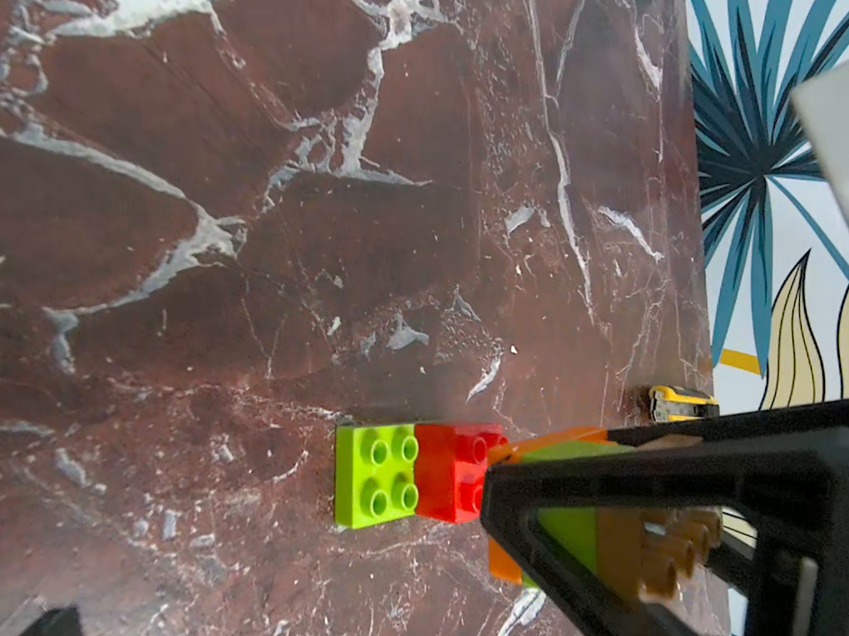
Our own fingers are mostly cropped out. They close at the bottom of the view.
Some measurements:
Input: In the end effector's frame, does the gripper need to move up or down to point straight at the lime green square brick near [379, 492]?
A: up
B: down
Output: B
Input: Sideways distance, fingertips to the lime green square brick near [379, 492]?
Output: Right 1.0 cm
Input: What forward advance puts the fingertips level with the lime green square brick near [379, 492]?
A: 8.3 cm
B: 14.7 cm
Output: A
